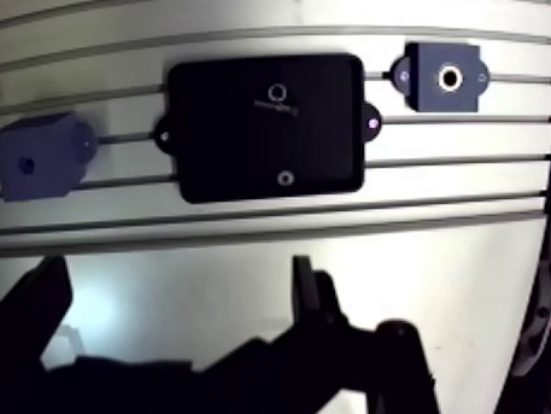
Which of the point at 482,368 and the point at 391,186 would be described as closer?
the point at 391,186

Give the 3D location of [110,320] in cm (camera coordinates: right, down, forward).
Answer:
(-21.0, 14.5, 55.2)

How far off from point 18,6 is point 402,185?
1.579 feet

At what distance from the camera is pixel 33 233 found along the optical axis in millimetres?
516

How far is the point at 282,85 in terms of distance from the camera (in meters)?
0.464

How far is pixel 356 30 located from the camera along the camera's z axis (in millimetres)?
461

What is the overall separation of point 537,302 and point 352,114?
0.396 m

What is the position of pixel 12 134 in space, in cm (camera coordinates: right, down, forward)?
(-25.9, -7.2, 39.9)

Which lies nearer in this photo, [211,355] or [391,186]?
[391,186]

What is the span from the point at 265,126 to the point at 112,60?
177 mm

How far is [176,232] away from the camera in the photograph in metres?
0.527

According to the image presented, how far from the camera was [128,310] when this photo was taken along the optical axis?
0.548 meters

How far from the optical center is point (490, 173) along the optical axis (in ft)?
1.727

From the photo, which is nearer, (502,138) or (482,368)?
(502,138)

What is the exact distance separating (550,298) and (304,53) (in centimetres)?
48.1

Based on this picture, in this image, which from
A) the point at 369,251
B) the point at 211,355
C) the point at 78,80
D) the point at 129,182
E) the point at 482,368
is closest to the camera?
the point at 78,80

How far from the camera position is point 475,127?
0.504 meters

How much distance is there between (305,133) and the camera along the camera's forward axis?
1.597ft

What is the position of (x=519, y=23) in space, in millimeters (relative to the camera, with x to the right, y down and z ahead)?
(287, -215, 458)

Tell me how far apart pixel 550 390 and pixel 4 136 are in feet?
8.074

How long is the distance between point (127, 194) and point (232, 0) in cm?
24.2

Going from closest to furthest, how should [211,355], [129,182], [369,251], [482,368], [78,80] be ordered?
[78,80]
[129,182]
[369,251]
[211,355]
[482,368]

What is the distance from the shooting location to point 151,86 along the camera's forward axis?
1.530 ft
